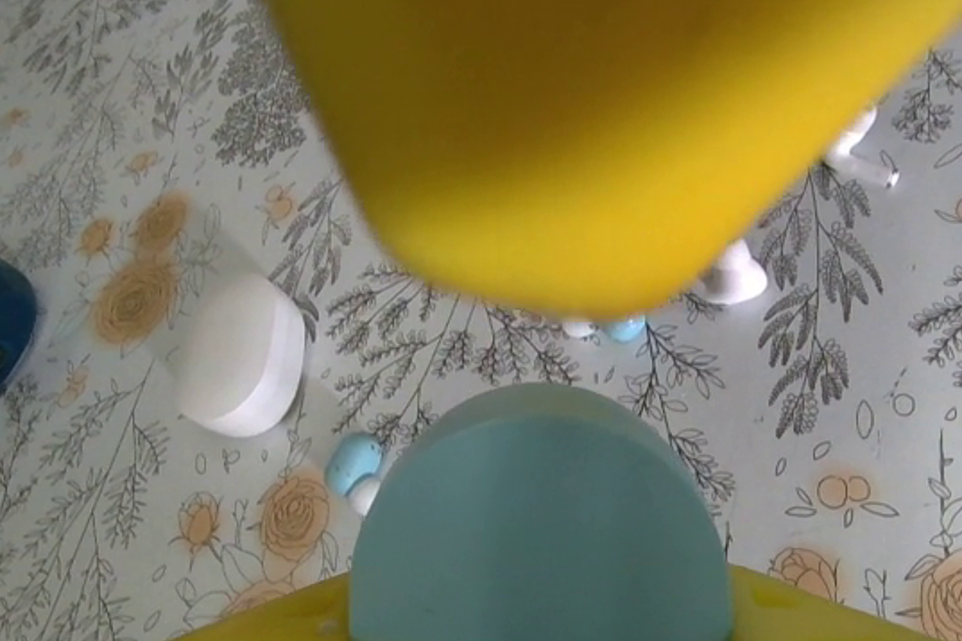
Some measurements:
The real width of the white case @ (239, 351) is roughly 1.7 inches.
Measured from the camera, the farther of the light blue charging case @ (543, 582) and the pale blue earbud is the pale blue earbud.
